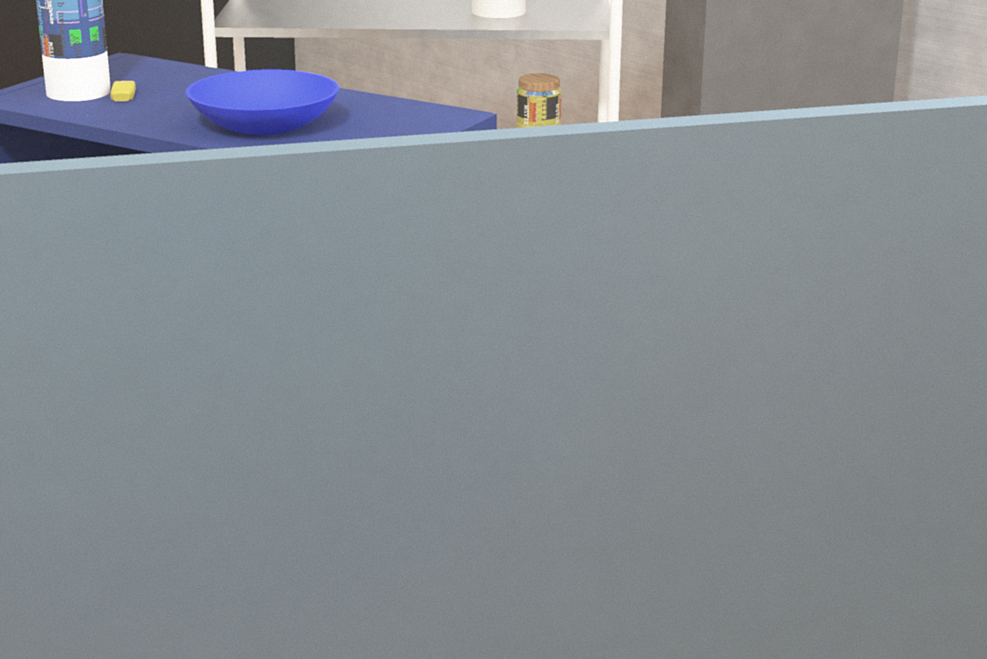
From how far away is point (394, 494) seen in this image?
1.063 meters

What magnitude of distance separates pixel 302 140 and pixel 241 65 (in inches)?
58.41

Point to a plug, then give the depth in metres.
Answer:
(122, 91), 1.540 metres

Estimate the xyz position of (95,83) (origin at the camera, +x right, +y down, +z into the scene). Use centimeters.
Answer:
(-37.7, -23.3, 154.9)

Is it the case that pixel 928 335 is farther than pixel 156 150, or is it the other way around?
pixel 156 150

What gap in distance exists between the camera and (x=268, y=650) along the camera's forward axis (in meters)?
1.085

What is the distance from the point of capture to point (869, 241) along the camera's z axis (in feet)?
3.538

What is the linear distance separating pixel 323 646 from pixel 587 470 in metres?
0.213

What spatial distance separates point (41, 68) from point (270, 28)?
98.14 inches

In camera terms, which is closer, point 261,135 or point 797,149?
point 797,149

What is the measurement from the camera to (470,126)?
1.473 metres

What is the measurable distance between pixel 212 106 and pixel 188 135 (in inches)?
1.93

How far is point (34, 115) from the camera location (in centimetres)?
150.0

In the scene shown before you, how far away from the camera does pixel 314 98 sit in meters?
1.498

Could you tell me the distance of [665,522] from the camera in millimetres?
1126

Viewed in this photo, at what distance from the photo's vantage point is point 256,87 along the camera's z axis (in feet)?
4.977

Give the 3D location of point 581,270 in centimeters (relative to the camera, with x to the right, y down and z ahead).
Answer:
(5.5, -3.7, 103.4)

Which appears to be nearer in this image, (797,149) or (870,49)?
(797,149)
